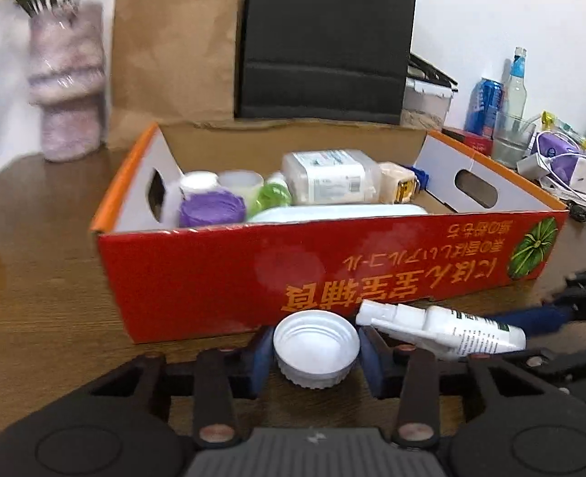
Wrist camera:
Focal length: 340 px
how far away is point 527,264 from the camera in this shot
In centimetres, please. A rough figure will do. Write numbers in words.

twenty-three centimetres

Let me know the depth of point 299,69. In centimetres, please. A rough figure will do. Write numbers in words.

forty-five centimetres

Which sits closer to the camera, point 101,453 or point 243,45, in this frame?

point 101,453

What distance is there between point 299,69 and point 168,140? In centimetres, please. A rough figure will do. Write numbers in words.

twenty-three centimetres

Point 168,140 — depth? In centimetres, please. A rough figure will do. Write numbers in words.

thirty-three centimetres

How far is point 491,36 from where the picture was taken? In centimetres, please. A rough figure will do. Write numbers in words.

fifty-six centimetres

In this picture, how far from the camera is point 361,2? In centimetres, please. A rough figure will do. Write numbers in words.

forty-one centimetres

